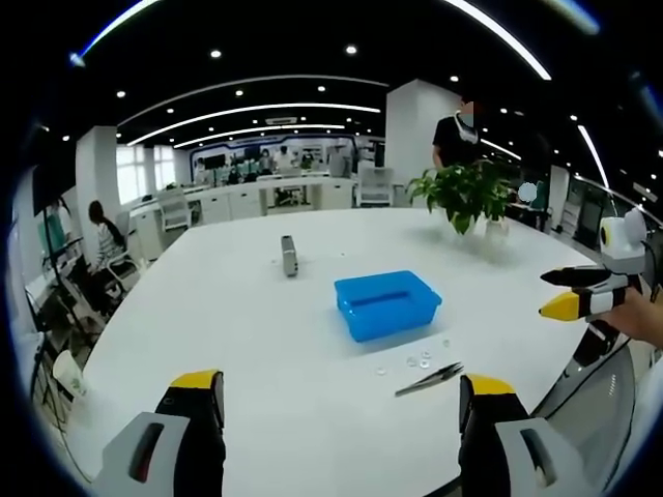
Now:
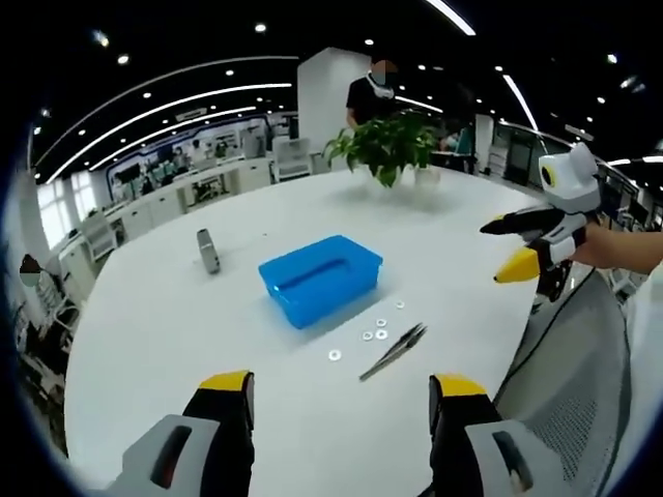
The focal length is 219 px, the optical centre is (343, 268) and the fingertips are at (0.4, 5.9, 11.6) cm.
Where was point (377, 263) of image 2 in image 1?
[436, 303]
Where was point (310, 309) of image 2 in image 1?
[370, 328]
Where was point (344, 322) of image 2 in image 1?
[396, 346]
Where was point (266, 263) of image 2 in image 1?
[342, 280]
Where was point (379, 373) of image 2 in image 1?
[413, 394]
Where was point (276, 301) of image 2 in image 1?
[342, 315]
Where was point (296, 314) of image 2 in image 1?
[358, 329]
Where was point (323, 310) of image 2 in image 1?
[381, 331]
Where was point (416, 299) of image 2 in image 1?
[464, 341]
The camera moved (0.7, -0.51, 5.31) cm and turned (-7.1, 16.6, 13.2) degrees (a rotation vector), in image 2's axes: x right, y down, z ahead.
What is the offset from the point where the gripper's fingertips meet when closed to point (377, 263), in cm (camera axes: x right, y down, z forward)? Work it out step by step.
Match in image 1: (436, 303)
Lens distortion: small
Corrected for the turn = (436, 303) rotated by (7.1, -16.6, -13.2) degrees = (370, 261)
Shift in x = 370 − 377 = -7 px, too small to triangulate
Depth by eye ≈ 33.3 cm
Right of the camera = (x − centre x) × depth / focal length = (377 − 343) × 33.3 / 219 = 5.2 cm
Down from the camera = (y − centre y) × depth / focal length = (263 − 268) × 33.3 / 219 = -0.8 cm
From the fingertips = (right, down, depth) − fingertips = (5.2, -0.8, 33.3) − (0.4, 5.9, 11.6) = (4.8, -6.7, 21.7) cm
Would closing now pinch that exact spot? no
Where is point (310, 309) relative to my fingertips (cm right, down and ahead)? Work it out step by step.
Match in image 1: (370, 328)
Lens distortion: too large to triangulate
Depth by eye ≈ 28.4 cm
Right of the camera = (x − centre x) × depth / focal length = (310 − 343) × 28.4 / 219 = -4.3 cm
Down from the camera = (y − centre y) × depth / focal length = (309 − 268) × 28.4 / 219 = 5.3 cm
From the fingertips = (right, down, depth) − fingertips = (-4.3, 5.3, 28.4) − (0.4, 5.9, 11.6) = (-4.7, -0.6, 16.8) cm
Would closing now pinch that exact spot? no
